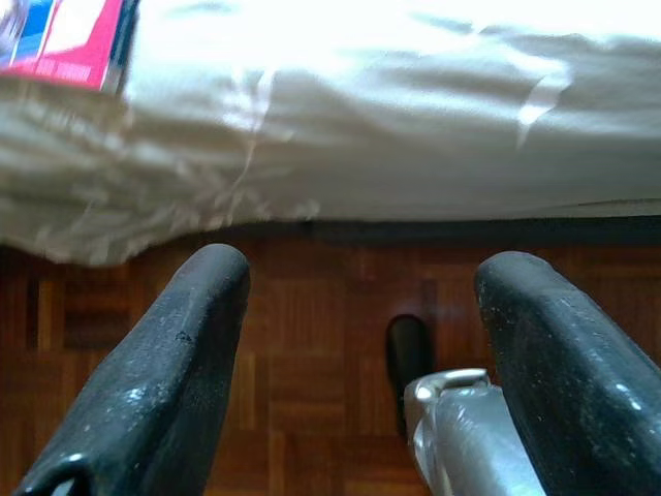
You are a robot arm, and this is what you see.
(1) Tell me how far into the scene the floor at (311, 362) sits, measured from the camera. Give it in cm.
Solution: 68.8 cm.
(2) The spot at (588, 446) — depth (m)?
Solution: Estimated at 0.060 m.
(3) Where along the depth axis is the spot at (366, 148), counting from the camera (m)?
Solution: Roughly 0.283 m from the viewpoint.
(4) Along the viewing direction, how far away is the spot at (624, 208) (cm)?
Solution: Close to 35.7 cm.
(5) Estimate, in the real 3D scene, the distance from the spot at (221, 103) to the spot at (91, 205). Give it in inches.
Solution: 6.9 in or so.
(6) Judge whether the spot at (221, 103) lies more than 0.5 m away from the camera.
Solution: no
